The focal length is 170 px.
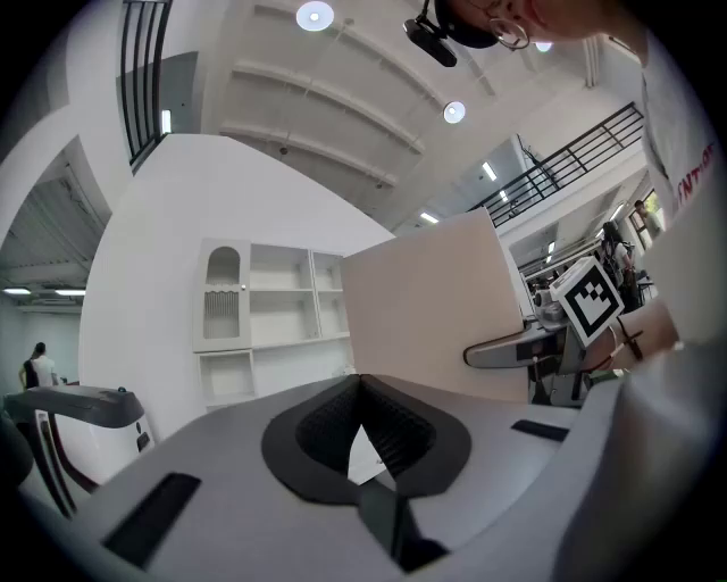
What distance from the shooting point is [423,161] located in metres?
4.259

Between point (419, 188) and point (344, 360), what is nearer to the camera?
point (344, 360)

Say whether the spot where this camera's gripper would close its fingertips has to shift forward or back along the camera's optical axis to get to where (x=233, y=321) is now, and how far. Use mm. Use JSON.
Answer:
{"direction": "forward", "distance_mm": 676}

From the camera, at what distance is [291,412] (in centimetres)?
6.3

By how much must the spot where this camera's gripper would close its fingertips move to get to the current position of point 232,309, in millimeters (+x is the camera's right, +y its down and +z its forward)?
(-676, 44, 641)

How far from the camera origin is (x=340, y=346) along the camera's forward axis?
49.03 inches

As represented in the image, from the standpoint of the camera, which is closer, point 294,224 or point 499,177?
point 294,224

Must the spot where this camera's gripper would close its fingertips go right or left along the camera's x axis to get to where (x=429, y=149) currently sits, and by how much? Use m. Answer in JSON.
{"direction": "right", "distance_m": 1.911}

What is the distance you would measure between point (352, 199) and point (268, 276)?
198.50 inches

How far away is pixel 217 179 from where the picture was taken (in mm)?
1070

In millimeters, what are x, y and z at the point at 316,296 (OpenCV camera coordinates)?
(-288, 33, 1036)

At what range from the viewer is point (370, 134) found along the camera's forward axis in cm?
360.4

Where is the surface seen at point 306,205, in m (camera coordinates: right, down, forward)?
(-0.562, -0.848, 1.546)

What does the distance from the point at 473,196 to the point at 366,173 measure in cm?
400.0

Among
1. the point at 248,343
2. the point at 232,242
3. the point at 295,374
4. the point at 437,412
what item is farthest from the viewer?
the point at 295,374

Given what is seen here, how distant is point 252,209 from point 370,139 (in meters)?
4.386

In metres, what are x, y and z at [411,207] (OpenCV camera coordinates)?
(1.684, -2.886, 5.462)

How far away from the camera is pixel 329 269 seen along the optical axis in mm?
1424

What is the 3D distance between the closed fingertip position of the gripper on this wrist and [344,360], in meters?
1.215

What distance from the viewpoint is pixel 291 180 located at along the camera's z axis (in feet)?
5.116

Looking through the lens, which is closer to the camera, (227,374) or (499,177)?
(227,374)

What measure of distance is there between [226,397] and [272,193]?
5.319 ft

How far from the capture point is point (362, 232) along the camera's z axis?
188.1cm

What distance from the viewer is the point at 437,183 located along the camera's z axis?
4805 mm

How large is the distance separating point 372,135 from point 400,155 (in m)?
1.027

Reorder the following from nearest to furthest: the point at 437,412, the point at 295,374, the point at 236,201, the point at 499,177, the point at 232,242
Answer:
the point at 437,412 < the point at 232,242 < the point at 295,374 < the point at 236,201 < the point at 499,177

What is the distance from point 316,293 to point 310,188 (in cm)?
134.5
